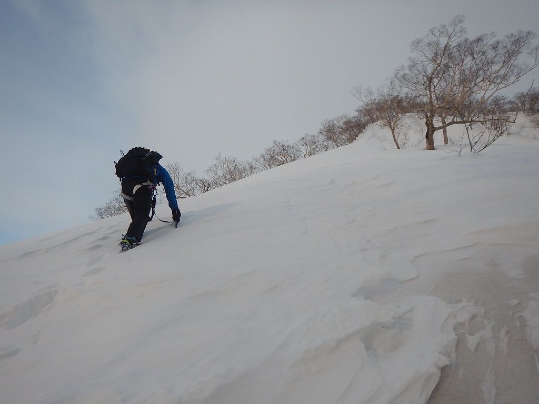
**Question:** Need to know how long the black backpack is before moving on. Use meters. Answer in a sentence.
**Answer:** I make the black backpack about 0.56m.

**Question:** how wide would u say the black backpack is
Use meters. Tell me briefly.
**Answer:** Around 0.34m, I'd say.

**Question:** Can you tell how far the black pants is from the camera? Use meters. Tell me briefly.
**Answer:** 2.94m or so.

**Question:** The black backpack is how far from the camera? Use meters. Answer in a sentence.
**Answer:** The camera is 3.01m from the black backpack.

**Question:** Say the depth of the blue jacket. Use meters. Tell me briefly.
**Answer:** Roughly 3.29m from the viewpoint.

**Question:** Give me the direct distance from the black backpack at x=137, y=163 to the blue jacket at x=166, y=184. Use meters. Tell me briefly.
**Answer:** roughly 0.43m

